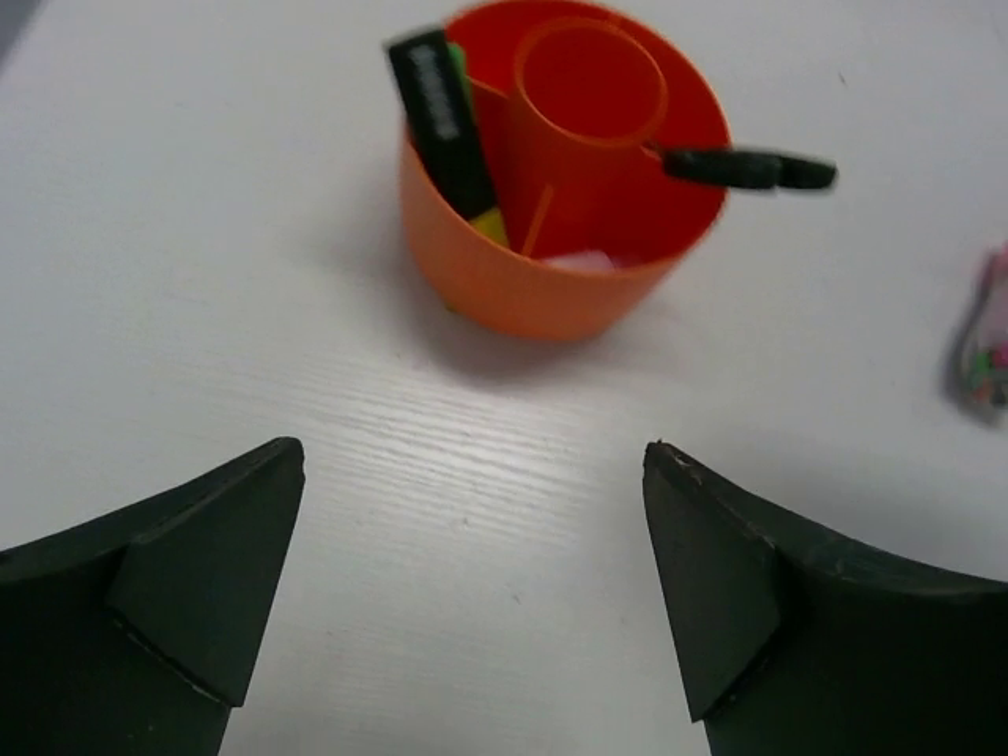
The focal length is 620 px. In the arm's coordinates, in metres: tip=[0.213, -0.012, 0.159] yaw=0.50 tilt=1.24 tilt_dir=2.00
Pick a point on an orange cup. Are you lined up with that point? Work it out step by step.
Orange cup: pixel (646, 219)
Where the gripper would land if lowered vertically: (416, 528)
Gap right in the picture ≈ 0.099 m
Gap up in the picture ≈ 0.141 m
Picture right, in the arm's axes = (cos(yaw), sin(yaw)) = (cos(0.50), sin(0.50)) = (0.878, 0.479)
Picture up, in the arm's axes = (-sin(yaw), cos(yaw)) = (-0.479, 0.878)
Move = gap right × picture right + gap up × picture up = 0.099 × (0.878, 0.479) + 0.141 × (-0.479, 0.878) = (0.019, 0.171) m
Target = tip + move = (0.213, -0.012) + (0.019, 0.171) = (0.232, 0.159) m
Distance to move = √(0.019² + 0.171²) = 0.172 m
Lined up (within 0.02 m)? 0.172 ≥ 0.02, so no
